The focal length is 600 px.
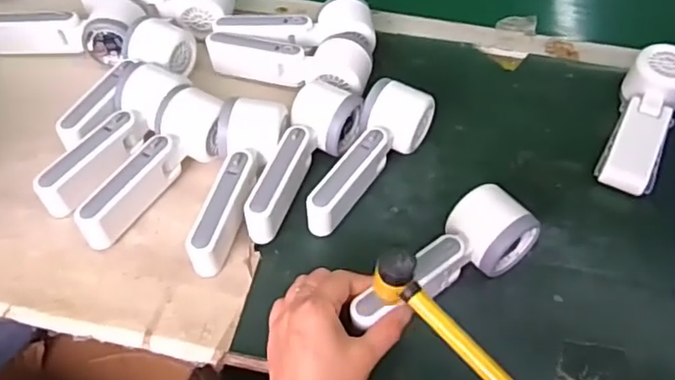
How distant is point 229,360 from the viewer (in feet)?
1.444

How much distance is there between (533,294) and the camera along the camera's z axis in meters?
0.483

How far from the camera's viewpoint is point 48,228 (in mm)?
500

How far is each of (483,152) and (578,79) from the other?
158mm

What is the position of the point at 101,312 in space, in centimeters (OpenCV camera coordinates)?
(-18.1, 9.4, 45.7)

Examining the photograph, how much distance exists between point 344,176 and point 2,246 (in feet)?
0.936

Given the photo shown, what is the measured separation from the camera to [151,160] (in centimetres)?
50.1

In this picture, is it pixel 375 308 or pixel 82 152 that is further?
pixel 82 152

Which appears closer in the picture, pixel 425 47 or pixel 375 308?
pixel 375 308

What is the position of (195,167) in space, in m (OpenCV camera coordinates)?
(-0.129, -0.020, 0.544)

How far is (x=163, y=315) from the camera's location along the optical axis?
0.456 m

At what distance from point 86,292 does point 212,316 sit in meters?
0.102

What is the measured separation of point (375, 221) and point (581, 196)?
0.197 metres

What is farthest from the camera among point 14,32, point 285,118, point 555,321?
point 14,32

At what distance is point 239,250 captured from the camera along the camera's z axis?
0.491 metres

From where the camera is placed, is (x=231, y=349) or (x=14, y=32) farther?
(x=14, y=32)

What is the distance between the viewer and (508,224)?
463 mm

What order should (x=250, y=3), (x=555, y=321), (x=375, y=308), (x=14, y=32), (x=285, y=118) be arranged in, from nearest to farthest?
(x=375, y=308)
(x=555, y=321)
(x=285, y=118)
(x=14, y=32)
(x=250, y=3)

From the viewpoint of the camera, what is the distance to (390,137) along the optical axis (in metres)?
0.544

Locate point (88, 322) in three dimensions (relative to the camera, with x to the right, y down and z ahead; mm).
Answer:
(-188, 100, 452)

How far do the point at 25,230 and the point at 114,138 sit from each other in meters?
0.105

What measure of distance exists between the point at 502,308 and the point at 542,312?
0.102ft

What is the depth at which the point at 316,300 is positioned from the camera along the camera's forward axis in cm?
40.3
